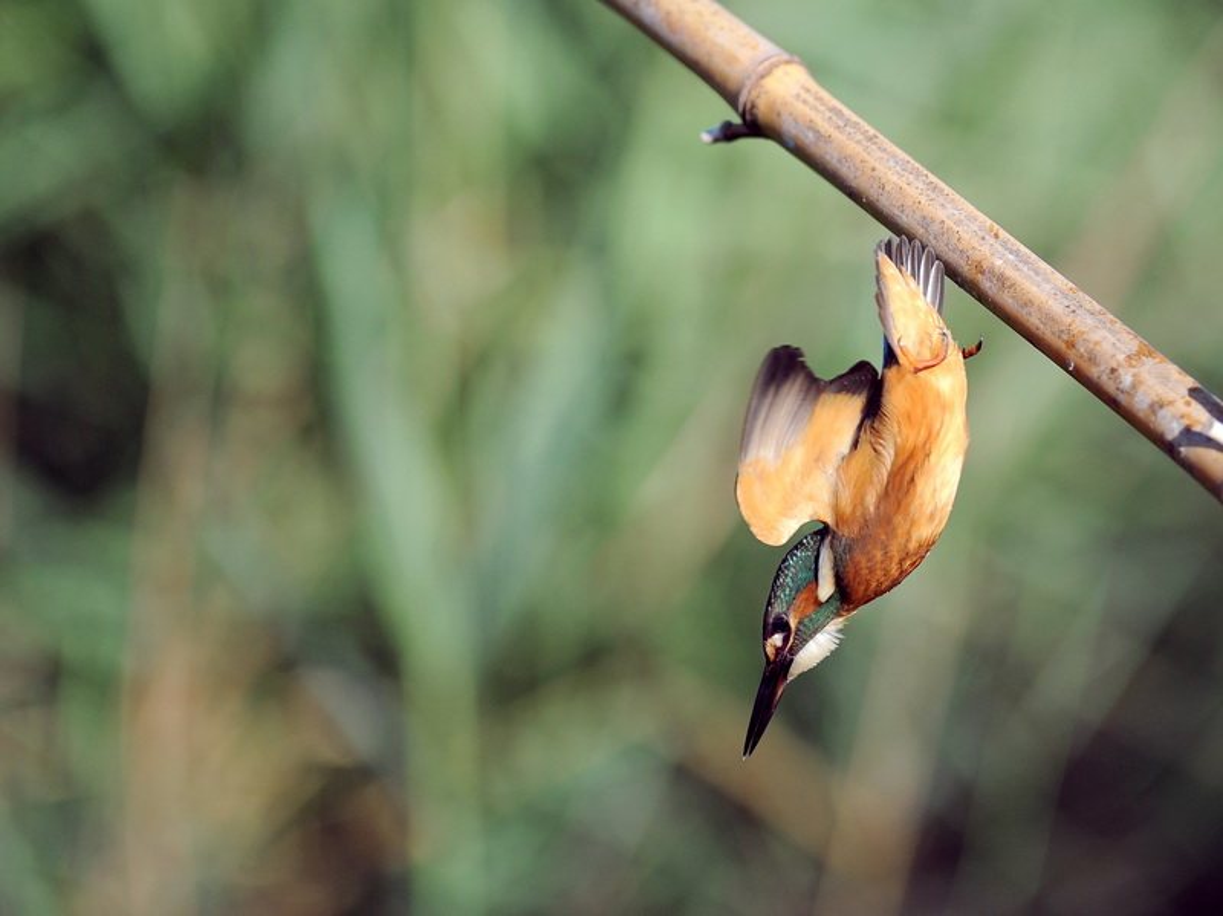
**Question:** What is the depth value of the kingfisher?
**Answer:** 12.4 inches

**Question:** How far does the camera sit from the spot at 829,155?
**Answer:** 11.1 inches

**Question:** How much further from the lens than the spot at 1132,367 is the spot at 910,369?
**Answer:** 1.8 inches

**Question:** What depth would a depth sensor at the camera report for the spot at 760,471?
**Answer:** 12.6 inches

**Question:** Tell me the distance between the spot at 1132,367 and the kingfisher at 855,467.
**Answer:** 2.7 inches

